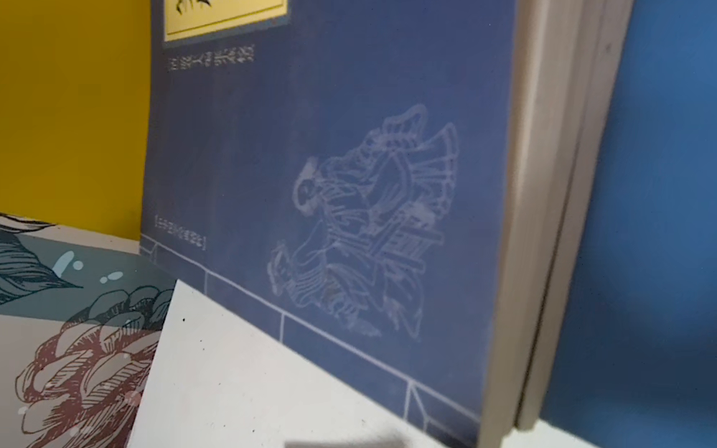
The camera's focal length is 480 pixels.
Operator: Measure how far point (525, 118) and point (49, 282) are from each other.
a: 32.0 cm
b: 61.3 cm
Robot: b
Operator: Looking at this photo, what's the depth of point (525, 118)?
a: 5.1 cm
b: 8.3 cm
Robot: b
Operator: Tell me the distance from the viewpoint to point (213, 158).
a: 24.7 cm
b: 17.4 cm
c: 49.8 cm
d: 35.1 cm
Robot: b
